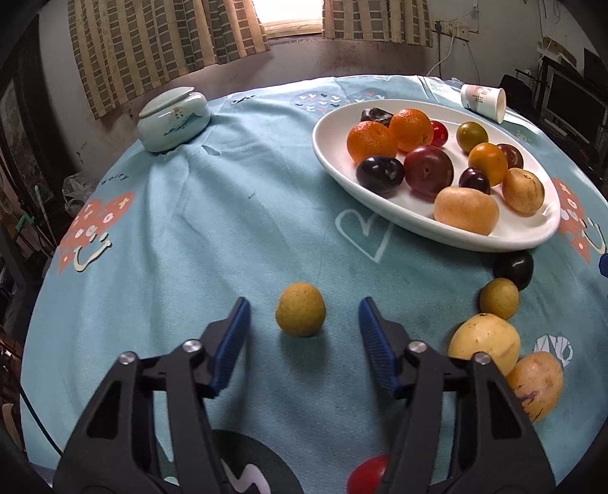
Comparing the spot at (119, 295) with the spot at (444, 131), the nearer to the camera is the spot at (119, 295).
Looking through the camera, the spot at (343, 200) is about 17.8 centimetres away.
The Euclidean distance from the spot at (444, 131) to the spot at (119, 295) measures 34.8 centimetres.
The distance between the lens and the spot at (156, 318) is 12.9 centimetres.
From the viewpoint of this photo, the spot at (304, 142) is 24.8 centimetres away.
